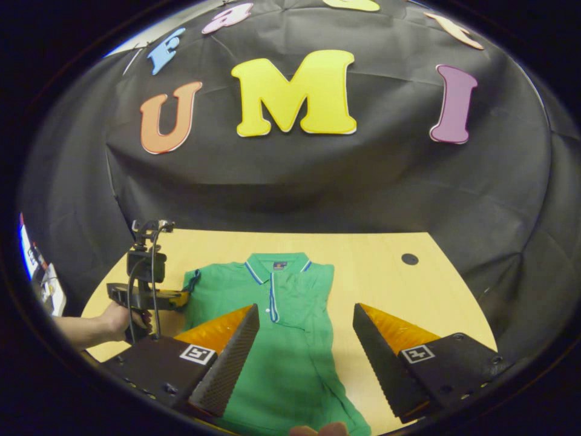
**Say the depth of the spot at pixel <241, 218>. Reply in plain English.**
Along the camera's viewing axis, the spot at pixel <241, 218> is 69.3 cm out.

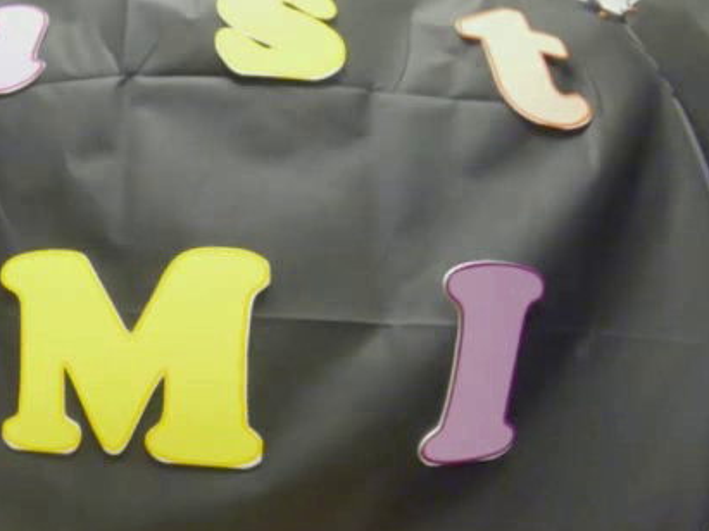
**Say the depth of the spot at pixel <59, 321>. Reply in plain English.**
Along the camera's viewing axis, the spot at pixel <59, 321> is 64.2 cm out.

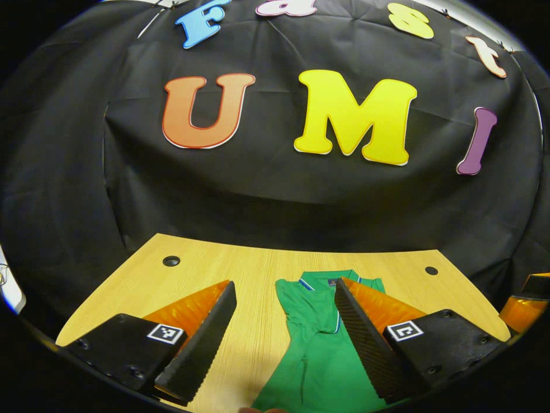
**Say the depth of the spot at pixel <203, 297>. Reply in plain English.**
Along the camera's viewing axis, the spot at pixel <203, 297> is 10.7 cm out.

